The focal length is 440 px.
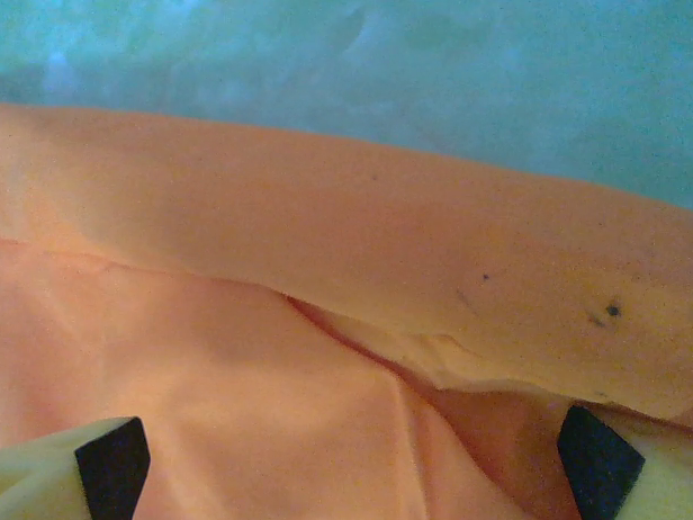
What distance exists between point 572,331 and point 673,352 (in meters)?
0.018

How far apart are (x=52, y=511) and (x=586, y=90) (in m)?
0.126

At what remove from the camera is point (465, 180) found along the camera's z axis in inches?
4.06

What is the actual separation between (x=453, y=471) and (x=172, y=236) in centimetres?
10.4

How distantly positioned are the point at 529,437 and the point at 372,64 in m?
0.100

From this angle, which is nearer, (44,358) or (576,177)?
(576,177)

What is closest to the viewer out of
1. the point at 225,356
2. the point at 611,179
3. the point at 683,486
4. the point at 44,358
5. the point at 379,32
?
the point at 683,486

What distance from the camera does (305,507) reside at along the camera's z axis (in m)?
0.123

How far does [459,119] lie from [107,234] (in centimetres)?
11.9

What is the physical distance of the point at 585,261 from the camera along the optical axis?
0.296 ft

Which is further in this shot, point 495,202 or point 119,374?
point 119,374

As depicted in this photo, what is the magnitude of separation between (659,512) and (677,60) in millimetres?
83

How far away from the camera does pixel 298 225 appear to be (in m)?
0.120

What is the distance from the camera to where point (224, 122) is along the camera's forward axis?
0.432ft

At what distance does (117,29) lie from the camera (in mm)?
151

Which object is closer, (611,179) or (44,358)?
(611,179)

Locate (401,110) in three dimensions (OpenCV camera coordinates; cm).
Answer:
(1.4, -3.7, 11.0)

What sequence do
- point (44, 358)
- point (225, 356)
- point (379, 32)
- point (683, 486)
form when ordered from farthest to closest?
point (44, 358) > point (225, 356) > point (379, 32) > point (683, 486)

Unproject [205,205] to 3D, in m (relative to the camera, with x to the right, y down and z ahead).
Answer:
(-0.042, -0.016, 0.130)

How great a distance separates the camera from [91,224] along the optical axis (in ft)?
0.487

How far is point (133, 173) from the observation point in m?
0.138

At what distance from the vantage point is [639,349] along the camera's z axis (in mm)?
87

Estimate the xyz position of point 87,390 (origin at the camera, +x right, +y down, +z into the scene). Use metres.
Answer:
(-0.096, 0.048, 0.161)
